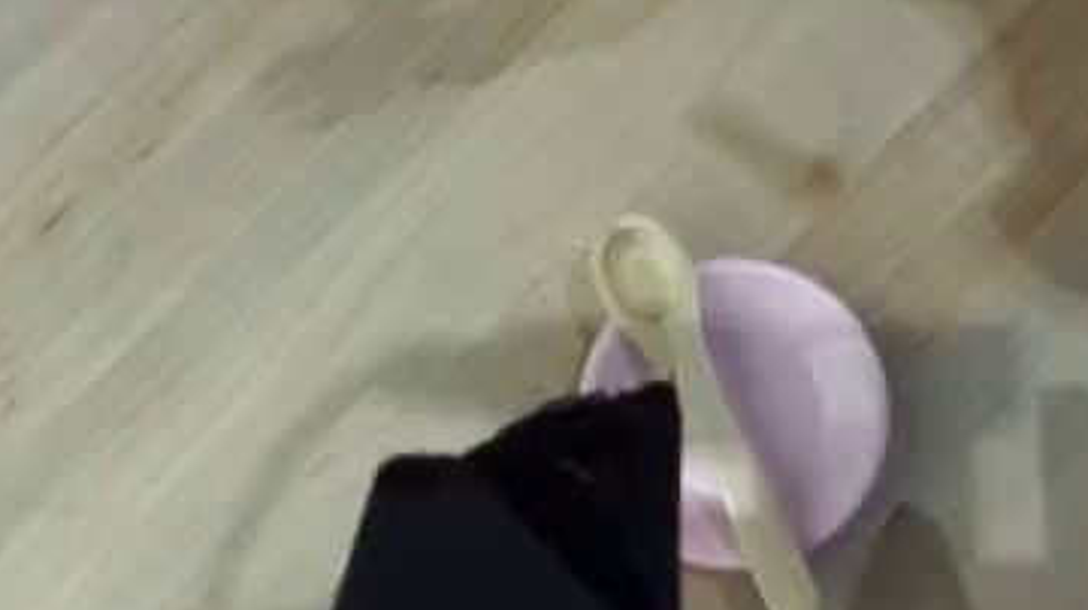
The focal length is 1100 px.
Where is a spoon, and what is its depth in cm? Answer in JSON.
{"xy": [642, 264], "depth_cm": 28.3}
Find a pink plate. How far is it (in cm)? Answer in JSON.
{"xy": [796, 363], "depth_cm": 29.0}
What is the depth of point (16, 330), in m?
0.29
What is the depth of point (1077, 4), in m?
0.31
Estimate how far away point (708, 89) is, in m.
0.31
